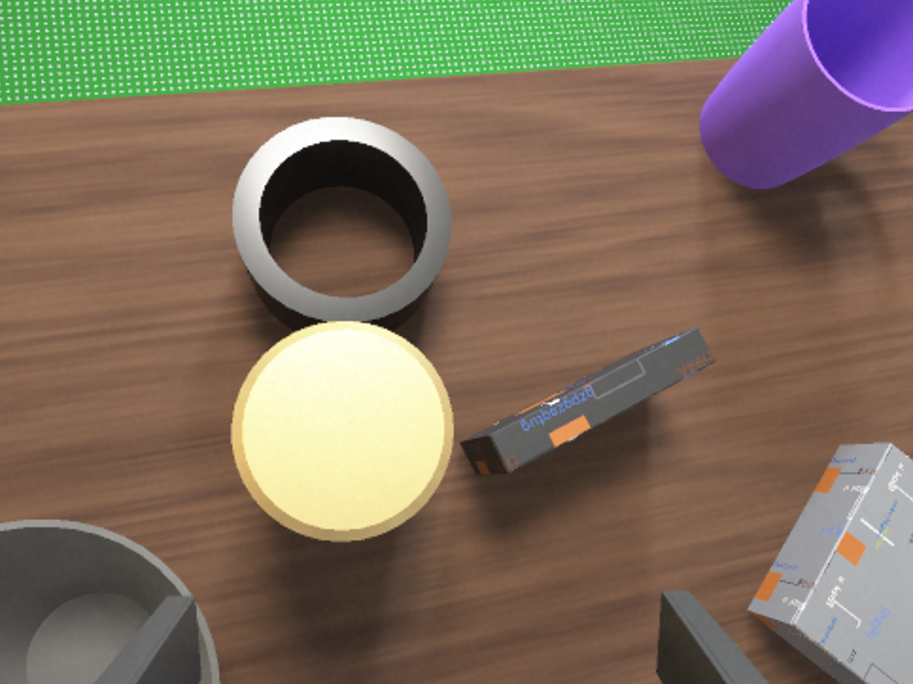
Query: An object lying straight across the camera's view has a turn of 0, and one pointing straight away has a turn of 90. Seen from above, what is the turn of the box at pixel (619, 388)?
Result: about 27°
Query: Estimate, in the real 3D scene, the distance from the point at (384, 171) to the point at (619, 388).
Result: about 154 mm
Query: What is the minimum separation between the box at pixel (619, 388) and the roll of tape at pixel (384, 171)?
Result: about 67 mm
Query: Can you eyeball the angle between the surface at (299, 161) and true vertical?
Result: about 1°
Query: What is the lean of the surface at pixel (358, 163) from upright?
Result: about 0°
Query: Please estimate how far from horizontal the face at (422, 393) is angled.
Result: about 0°
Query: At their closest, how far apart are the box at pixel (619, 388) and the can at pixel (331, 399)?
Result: about 23 mm
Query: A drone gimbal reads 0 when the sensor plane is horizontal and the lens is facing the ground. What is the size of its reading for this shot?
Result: about 16°
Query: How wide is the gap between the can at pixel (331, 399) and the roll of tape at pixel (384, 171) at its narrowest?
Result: about 13 mm
